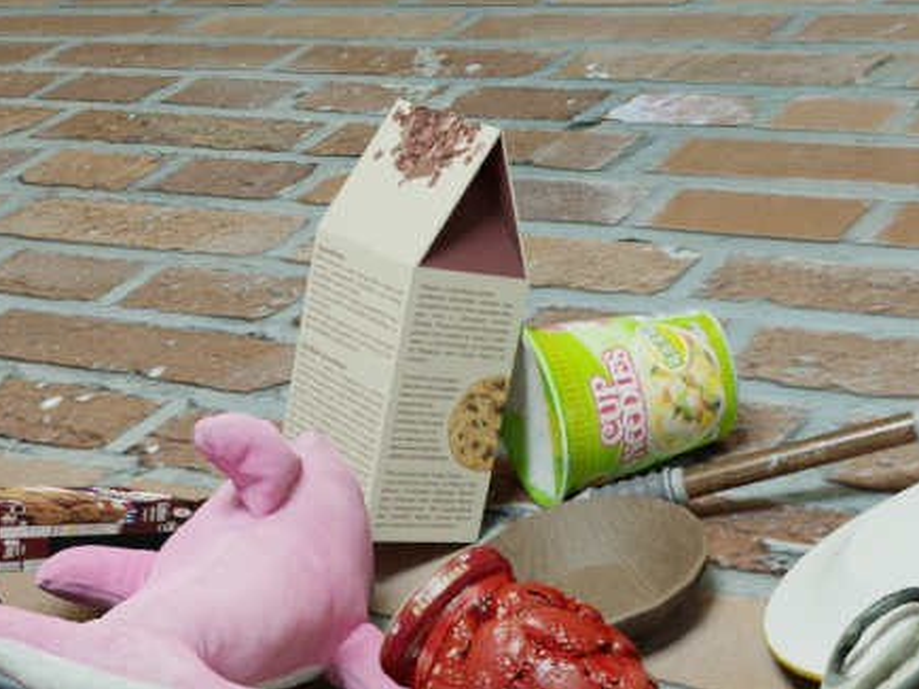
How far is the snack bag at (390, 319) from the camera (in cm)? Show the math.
Endpoints: (451, 113), (373, 539)
Real size: about 21.9 cm
Size in the image = sqrt((451 - 373)^2 + (539 - 113)^2) = 433 px
Focal length: about 1940 px
Depth = focal length * real size / size in the image = 1940 * 21.9 / 433 = 98.1 cm
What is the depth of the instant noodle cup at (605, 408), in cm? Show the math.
Endpoints: (503, 411), (738, 411)
Real size: about 12.2 cm
Size in the image = 738 - 503 = 235 px
Depth = focal length * real size / size in the image = 1940 * 12.2 / 235 = 100.7 cm
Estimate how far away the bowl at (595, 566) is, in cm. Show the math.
Endpoints: (483, 544), (707, 544)
Real size: about 10.6 cm
Size in the image = 707 - 483 = 224 px
Depth = focal length * real size / size in the image = 1940 * 10.6 / 224 = 91.8 cm
